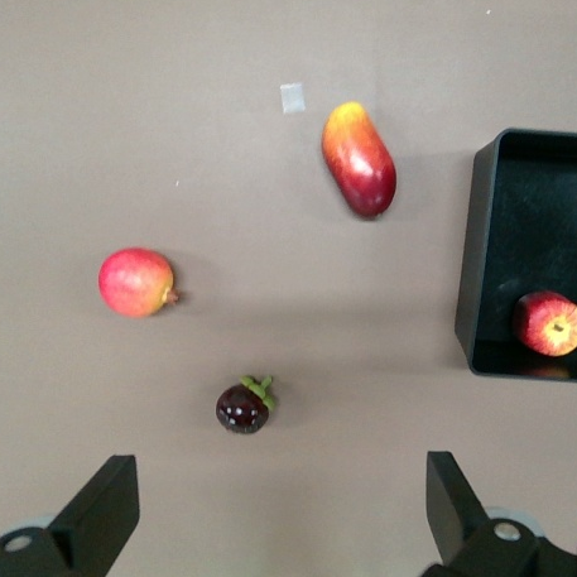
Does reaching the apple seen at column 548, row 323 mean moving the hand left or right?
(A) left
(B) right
(B) right
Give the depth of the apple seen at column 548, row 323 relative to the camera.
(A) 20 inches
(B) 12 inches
(A) 20 inches
